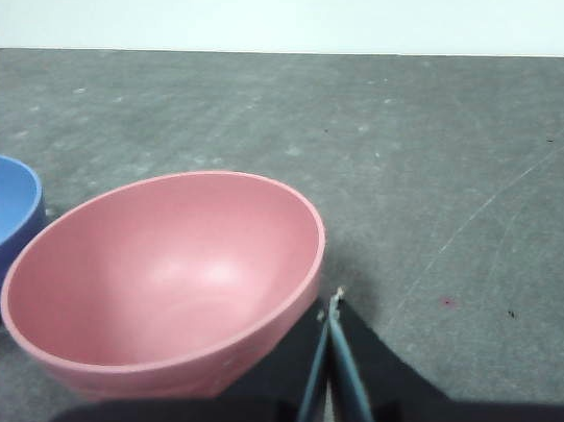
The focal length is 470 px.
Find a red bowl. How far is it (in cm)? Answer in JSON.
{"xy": [167, 282], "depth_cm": 29.4}
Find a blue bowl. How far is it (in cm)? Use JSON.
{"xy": [16, 208], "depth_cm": 32.5}
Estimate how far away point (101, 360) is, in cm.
24.1
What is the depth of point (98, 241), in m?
0.272
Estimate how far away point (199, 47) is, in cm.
78.9
